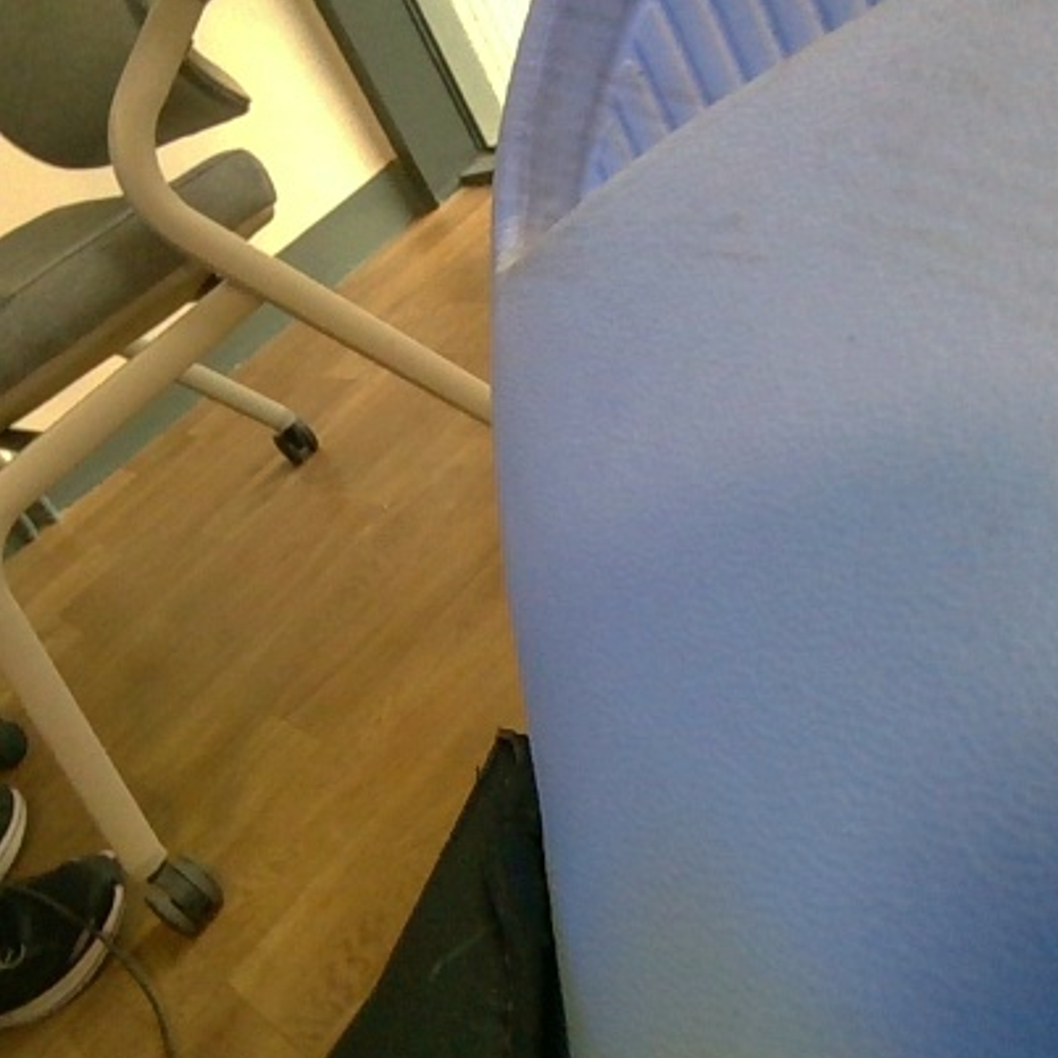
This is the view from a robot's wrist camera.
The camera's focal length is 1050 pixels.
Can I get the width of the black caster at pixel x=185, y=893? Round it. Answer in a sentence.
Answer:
The black caster at pixel x=185, y=893 has a width of 5 centimeters.
